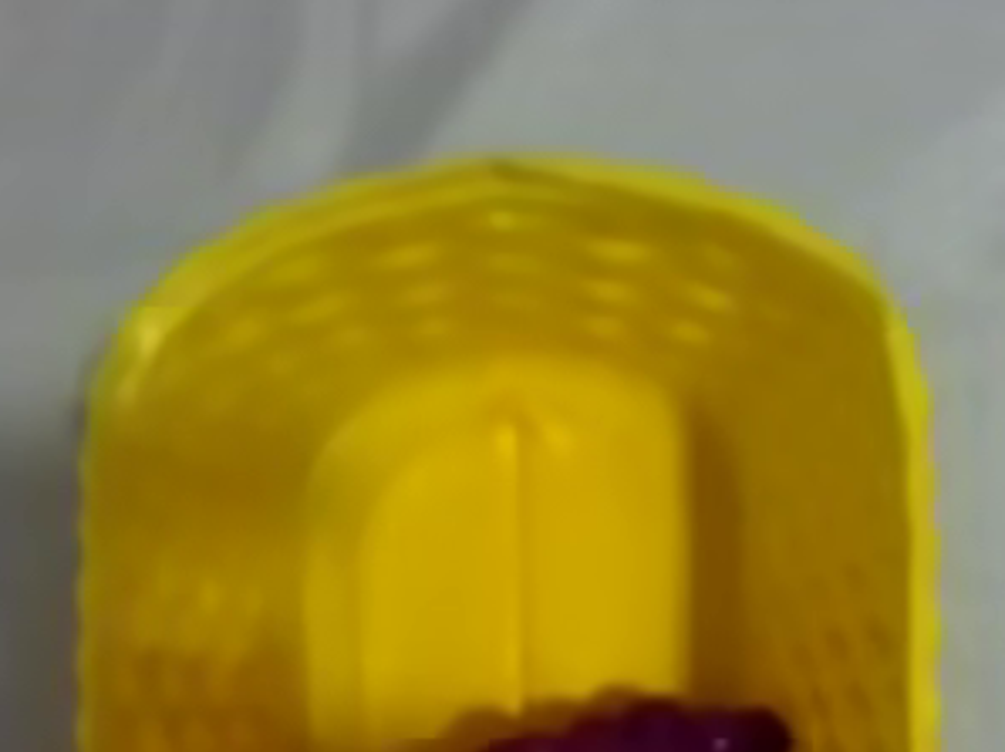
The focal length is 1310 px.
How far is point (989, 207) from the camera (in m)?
0.390
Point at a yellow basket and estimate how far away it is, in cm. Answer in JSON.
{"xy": [190, 719], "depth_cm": 31.6}
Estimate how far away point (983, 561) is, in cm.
37.8
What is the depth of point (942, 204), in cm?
39.1
